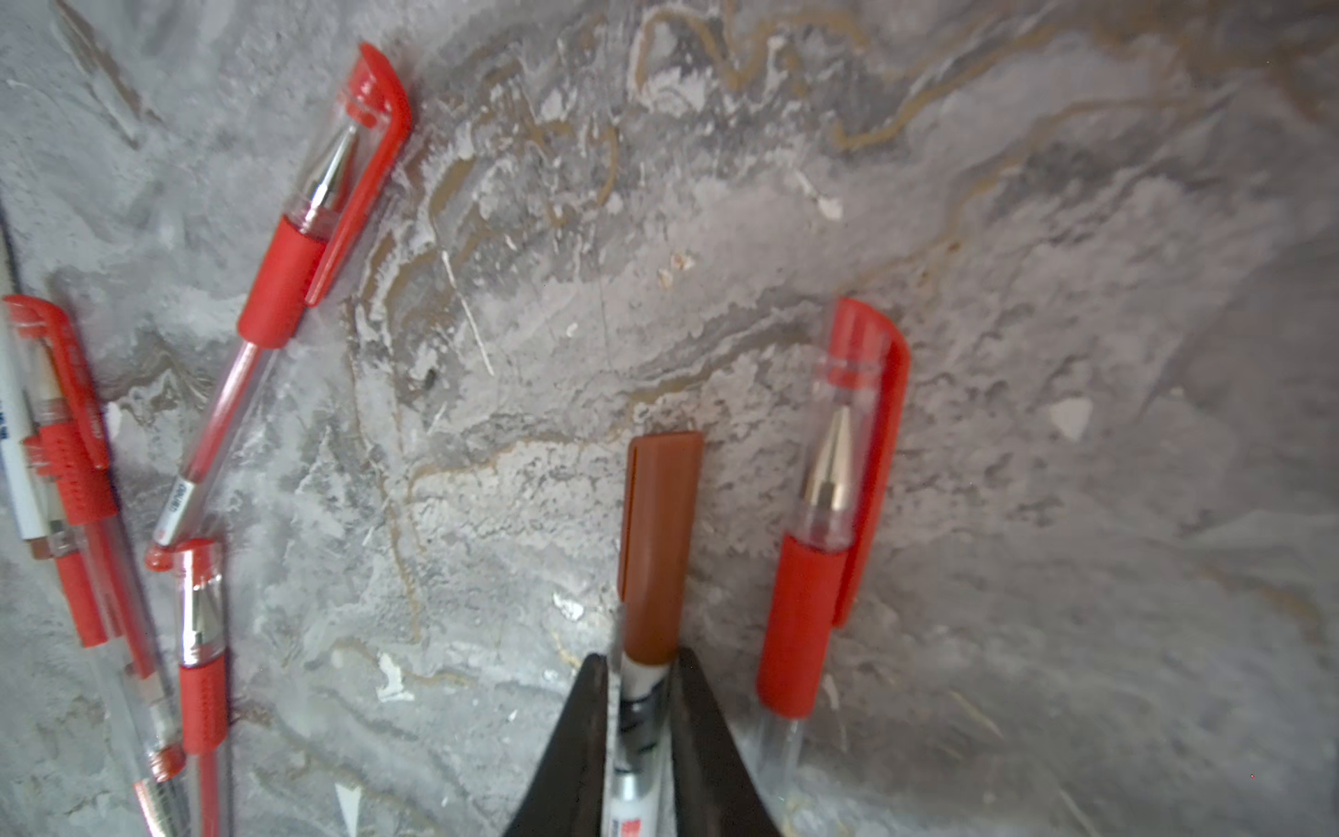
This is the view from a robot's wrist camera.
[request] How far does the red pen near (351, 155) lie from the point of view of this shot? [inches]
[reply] around 3.8 inches
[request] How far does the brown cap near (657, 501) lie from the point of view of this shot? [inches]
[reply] around 3.4 inches
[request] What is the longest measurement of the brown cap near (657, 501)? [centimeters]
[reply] around 4.3 centimeters
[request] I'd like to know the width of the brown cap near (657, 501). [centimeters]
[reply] around 1.3 centimeters
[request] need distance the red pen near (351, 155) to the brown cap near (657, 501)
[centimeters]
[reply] around 9.1 centimeters
